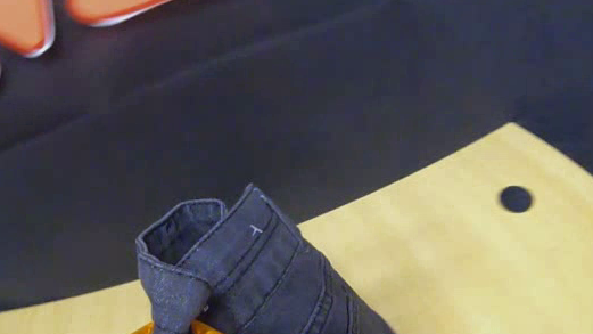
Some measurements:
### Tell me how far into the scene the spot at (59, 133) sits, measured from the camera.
29.3 cm.

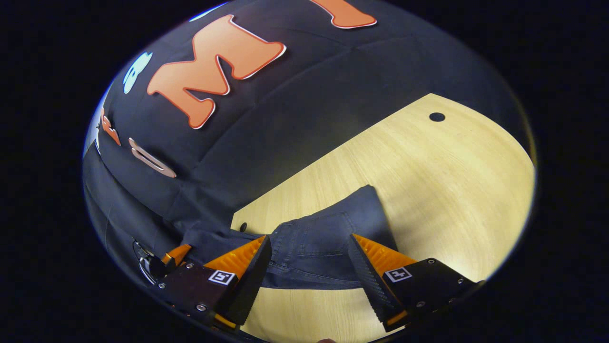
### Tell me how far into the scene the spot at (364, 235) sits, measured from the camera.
24.3 cm.

